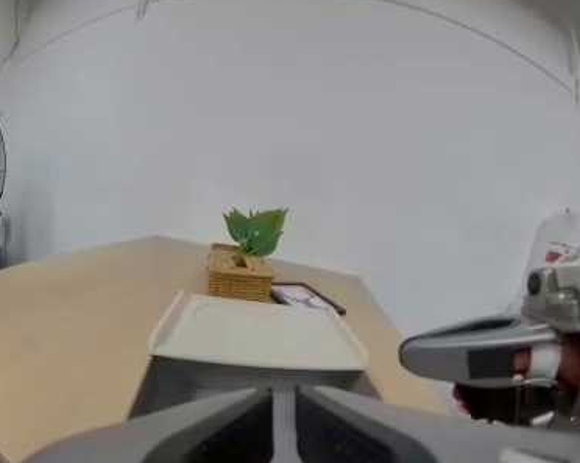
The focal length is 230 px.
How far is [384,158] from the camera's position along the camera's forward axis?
97.9cm

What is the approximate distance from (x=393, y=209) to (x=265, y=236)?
2.159 feet

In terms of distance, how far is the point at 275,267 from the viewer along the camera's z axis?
909 millimetres

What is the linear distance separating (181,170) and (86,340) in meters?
0.955

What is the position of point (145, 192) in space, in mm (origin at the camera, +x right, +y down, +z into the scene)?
(-727, -222, 1091)

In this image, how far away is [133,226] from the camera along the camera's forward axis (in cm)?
111.3

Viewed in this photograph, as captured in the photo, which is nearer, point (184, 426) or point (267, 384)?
point (184, 426)

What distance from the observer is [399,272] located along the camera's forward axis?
3.293ft

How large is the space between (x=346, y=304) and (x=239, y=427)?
2.014 feet

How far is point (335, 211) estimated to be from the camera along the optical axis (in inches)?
39.88

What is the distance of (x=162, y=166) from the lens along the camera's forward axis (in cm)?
107.1

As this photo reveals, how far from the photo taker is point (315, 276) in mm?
882

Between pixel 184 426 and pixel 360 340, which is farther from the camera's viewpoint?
pixel 360 340

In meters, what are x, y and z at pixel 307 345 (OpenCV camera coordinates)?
(0.023, 0.137, 0.261)

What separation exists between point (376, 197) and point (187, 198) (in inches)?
33.52

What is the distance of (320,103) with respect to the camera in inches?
38.83

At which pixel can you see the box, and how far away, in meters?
(258,331), 0.271 meters

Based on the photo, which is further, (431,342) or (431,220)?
(431,220)
